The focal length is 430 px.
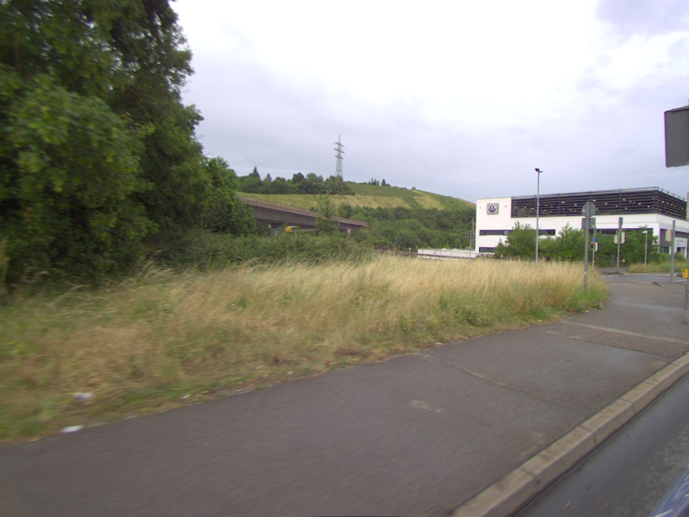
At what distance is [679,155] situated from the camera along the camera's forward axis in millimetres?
9309

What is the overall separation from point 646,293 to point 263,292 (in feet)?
44.1

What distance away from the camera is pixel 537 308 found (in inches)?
340

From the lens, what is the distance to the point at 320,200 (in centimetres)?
3486

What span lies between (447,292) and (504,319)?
52.6 inches

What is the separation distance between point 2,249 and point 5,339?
3.98 meters

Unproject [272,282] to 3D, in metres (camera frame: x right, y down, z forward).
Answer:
(-1.67, 0.55, 10.05)

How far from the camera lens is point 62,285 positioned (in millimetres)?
8885

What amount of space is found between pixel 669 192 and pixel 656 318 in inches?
3439

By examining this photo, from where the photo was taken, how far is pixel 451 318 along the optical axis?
705 cm

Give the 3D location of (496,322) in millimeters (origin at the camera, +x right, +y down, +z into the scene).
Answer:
(2640, 1075, 7343)

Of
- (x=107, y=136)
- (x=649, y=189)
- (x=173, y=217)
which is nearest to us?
(x=107, y=136)

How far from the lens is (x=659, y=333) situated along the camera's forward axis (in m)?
7.65

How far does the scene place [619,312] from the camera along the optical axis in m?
9.84

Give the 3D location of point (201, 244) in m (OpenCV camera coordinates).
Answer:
(-5.20, -0.48, 15.76)

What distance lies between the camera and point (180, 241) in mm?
17160

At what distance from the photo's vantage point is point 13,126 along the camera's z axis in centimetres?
693

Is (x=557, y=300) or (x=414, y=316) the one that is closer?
(x=414, y=316)

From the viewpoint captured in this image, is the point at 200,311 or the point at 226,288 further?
the point at 226,288

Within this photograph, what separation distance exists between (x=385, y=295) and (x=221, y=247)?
929cm

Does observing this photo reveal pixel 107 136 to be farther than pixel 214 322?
Yes

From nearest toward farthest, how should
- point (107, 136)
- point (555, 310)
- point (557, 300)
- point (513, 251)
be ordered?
point (107, 136) → point (555, 310) → point (557, 300) → point (513, 251)

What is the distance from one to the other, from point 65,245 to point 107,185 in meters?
2.53
